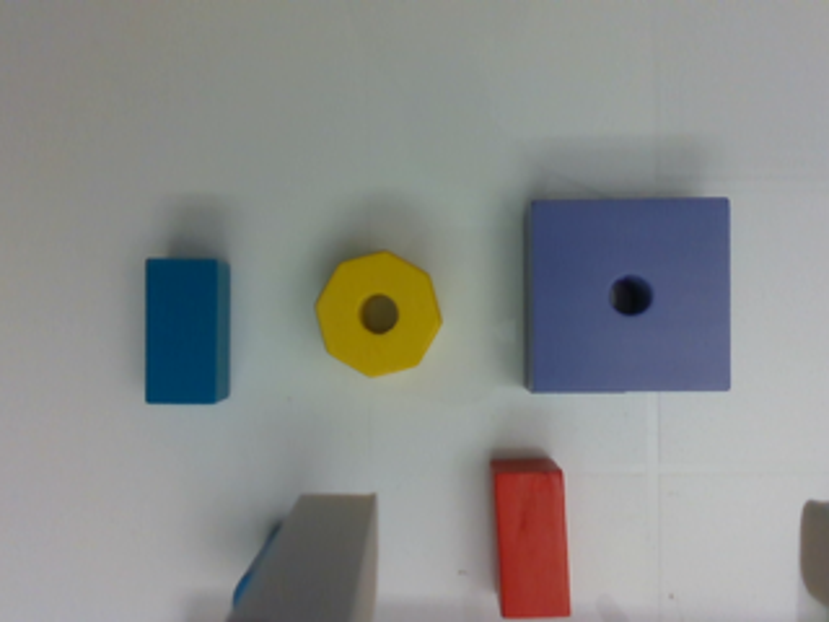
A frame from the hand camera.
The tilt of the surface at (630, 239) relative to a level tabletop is 2 deg.
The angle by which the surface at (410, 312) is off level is 2 deg.
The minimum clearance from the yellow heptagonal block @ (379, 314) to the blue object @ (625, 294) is 37 mm.
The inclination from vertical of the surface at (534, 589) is 89 deg.
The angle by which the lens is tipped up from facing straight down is 1 deg.
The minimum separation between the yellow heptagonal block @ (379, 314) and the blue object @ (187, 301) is 41 mm.
